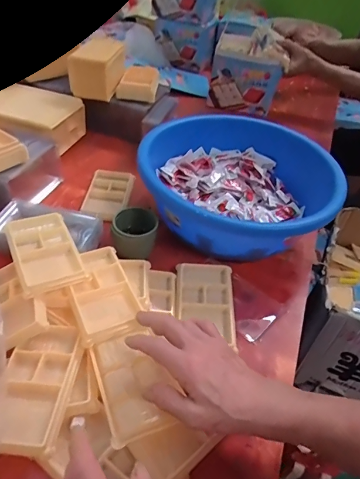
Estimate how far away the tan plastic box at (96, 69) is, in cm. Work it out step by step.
Endpoints: (96, 37), (96, 100)
Physical size ≈ 13.6 cm
Size in pixels = 100 - 37 = 63 px
Focal length ≈ 360 px
Distance from the camera = focal length * physical size / size in pixels = 360 * 13.6 / 63 = 77.7 cm
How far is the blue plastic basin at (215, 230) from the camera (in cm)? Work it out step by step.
Endpoints: (144, 184), (347, 185)
Physical size ≈ 33.8 cm
Size in pixels = sqrt((347 - 144)^2 + (185 - 184)^2) = 203 px
Distance from the camera = focal length * physical size / size in pixels = 360 * 33.8 / 203 = 59.9 cm
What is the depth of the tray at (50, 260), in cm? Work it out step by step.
Endpoints: (32, 217), (56, 289)
Physical size ≈ 10.1 cm
Size in pixels = sqrt((56 - 32)^2 + (289 - 217)^2) = 76 px
Distance from the camera = focal length * physical size / size in pixels = 360 * 10.1 / 76 = 47.8 cm
